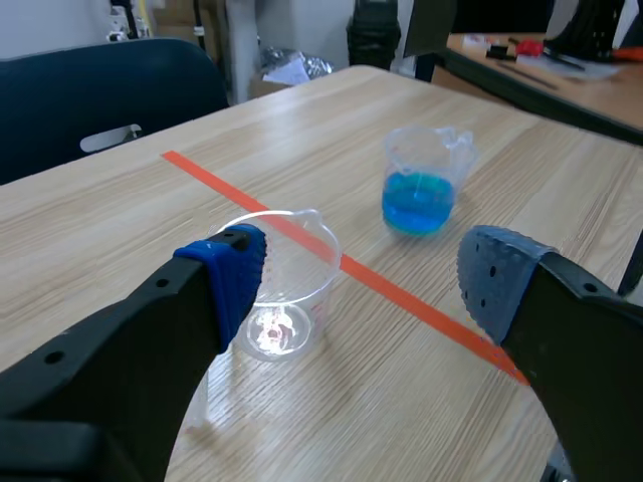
<question>Compared with the spot at (223,440), is the spot at (625,433) closer to the camera? Answer in JSON.</question>
<answer>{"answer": true}</answer>
<question>The spot at (94,249) or the spot at (275,170), which one's closer? Answer in JSON.</question>
<answer>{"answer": "spot at (94,249)"}</answer>
<question>what is distance between the spot at (94,249) and the spot at (625,433)
(in centimeters) Answer in JSON.</question>
<answer>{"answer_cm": 42.6}</answer>
<question>The spot at (297,32) or the spot at (349,82): which one is farther away from the camera? Answer in JSON.</question>
<answer>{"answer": "spot at (297,32)"}</answer>
<question>Say whether the spot at (286,60) is located less than 500cm from the camera that shot this. Answer in JSON.</question>
<answer>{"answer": true}</answer>
